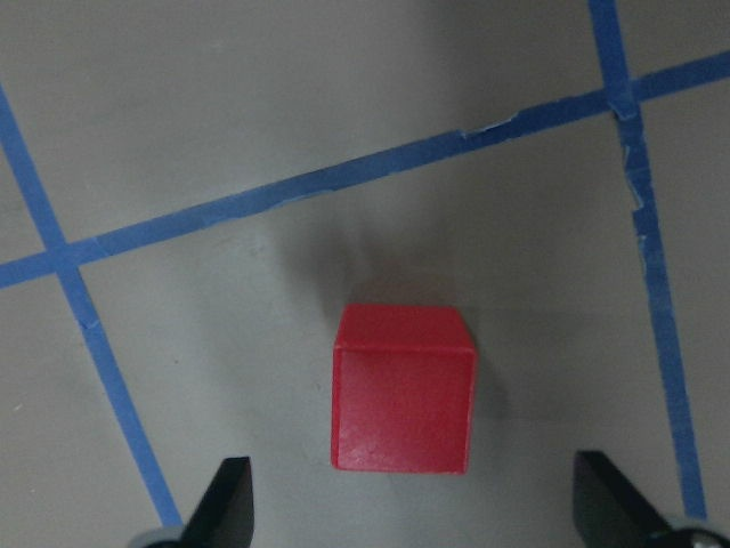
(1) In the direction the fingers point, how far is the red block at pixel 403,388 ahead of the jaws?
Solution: Around 0.025 metres to go.
